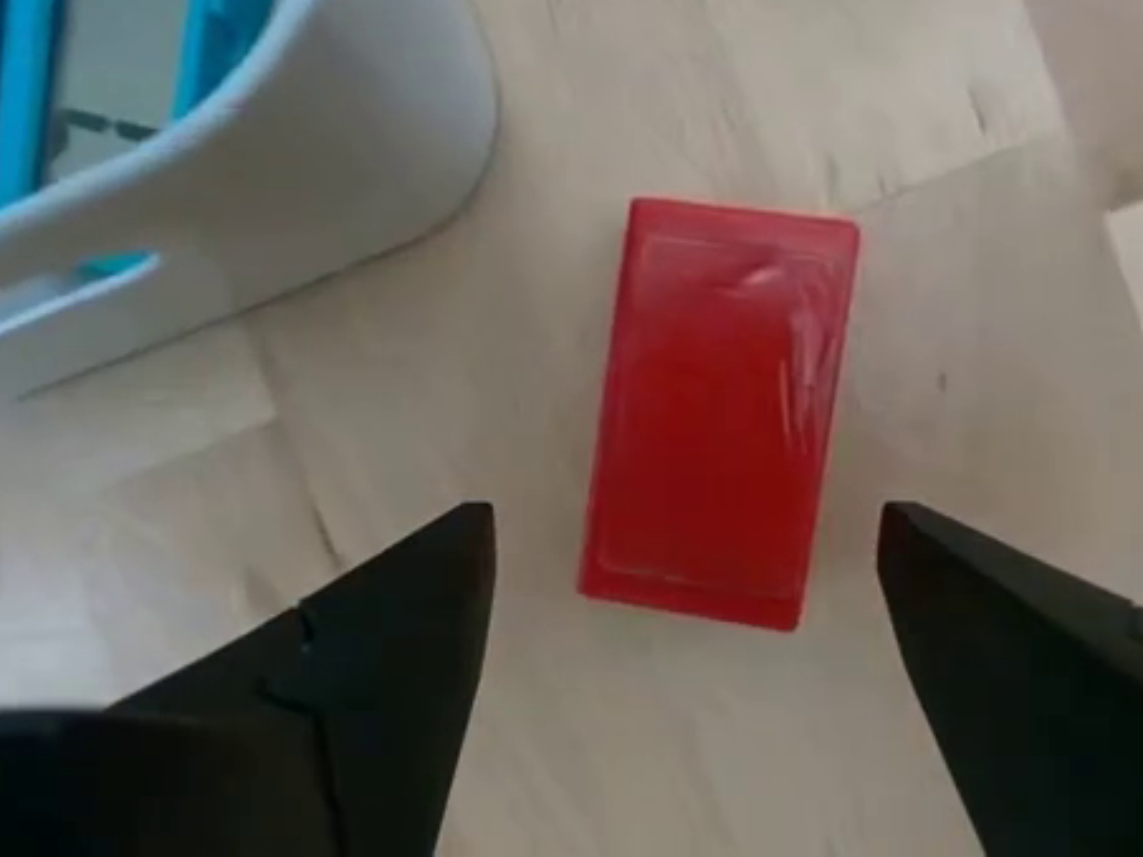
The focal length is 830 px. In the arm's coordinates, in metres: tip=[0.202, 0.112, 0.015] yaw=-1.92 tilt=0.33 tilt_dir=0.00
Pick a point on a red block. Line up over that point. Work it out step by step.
Red block: pixel (719, 410)
Going straight down, the gripper lands at: (701, 526)
Gap right in the image ≈ 0.001 m
Gap up in the image ≈ 0.016 m
Image right, in the arm's axes = (cos(yaw), sin(yaw)) = (cos(-1.92), sin(-1.92)) = (-0.342, -0.940)
Image up, in the arm's axes = (-sin(yaw), cos(yaw)) = (0.940, -0.342)
Move = gap right · image right + gap up · image up = 0.001 · (-0.342, -0.940) + 0.016 · (0.940, -0.342) = (0.015, -0.006) m
Goal = tip + move = (0.202, 0.112) + (0.015, -0.006) = (0.217, 0.106) m
Length of the move = √(0.015² + (-0.006)²) = 0.016 m
Lined up to begin with (within 0.02 m)? 0.016 < 0.02, so yes
